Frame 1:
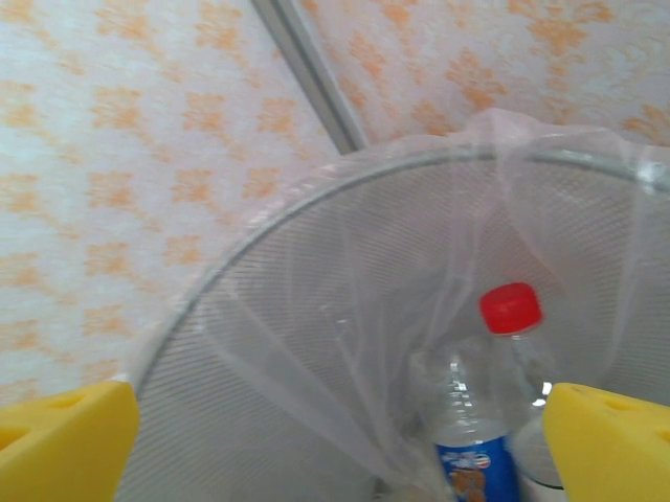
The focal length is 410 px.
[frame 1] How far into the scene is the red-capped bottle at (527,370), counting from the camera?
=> 23.9 cm.
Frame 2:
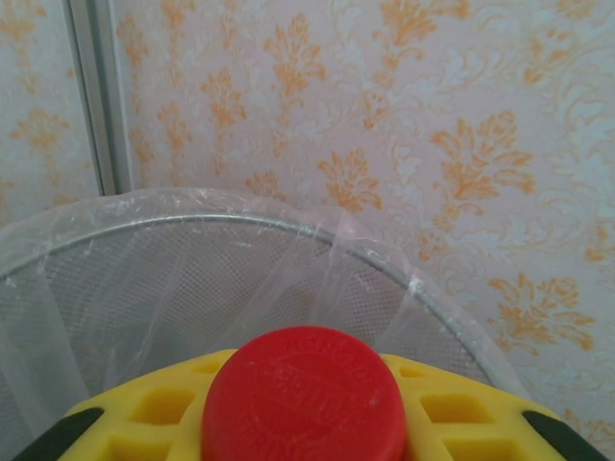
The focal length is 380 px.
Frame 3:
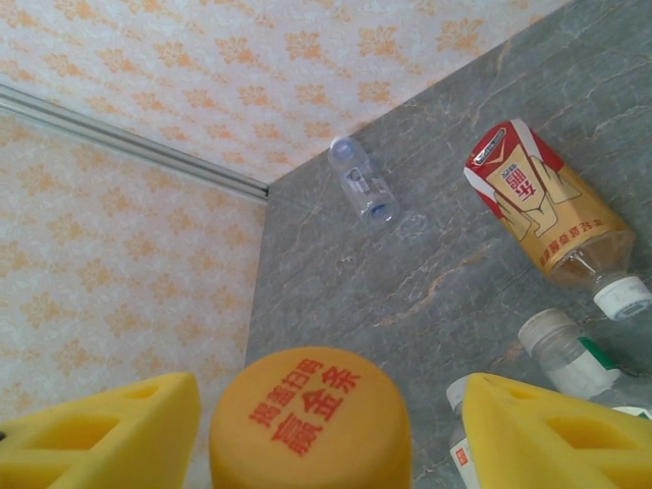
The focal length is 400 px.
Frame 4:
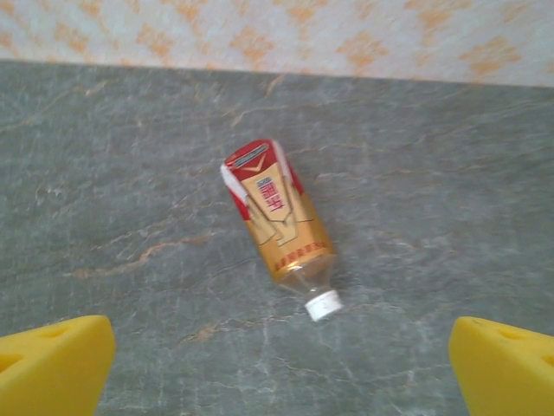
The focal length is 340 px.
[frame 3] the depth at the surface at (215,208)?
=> 86.5 cm.
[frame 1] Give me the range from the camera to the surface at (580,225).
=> 17.3 cm.
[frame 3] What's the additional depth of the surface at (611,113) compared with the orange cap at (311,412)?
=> 27.4 cm.
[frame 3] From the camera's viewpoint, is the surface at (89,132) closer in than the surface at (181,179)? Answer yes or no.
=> Yes.
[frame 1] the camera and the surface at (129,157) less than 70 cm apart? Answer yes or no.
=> Yes.
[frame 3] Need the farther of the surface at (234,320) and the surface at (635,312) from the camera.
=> The surface at (234,320).
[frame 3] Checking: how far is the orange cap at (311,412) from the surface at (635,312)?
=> 29.5 cm.
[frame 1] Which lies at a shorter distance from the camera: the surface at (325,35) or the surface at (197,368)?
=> The surface at (197,368).
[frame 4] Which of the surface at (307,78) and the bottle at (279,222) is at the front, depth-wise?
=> The bottle at (279,222).
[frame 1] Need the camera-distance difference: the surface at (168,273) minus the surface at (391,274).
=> 32.3 cm.
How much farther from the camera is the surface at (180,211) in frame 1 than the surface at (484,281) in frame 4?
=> 21.6 cm.
